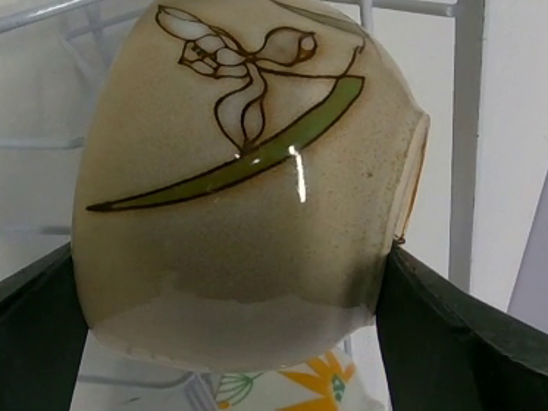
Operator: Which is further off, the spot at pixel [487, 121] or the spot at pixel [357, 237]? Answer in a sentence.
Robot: In this photo, of the spot at pixel [487, 121] and the spot at pixel [357, 237], the more distant one is the spot at pixel [487, 121].
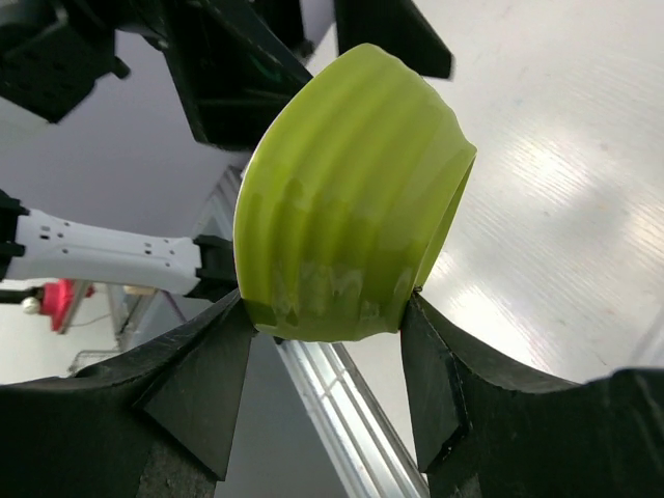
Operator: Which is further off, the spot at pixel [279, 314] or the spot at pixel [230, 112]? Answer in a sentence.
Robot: In this photo, of the spot at pixel [279, 314] and the spot at pixel [230, 112], the more distant one is the spot at pixel [230, 112].
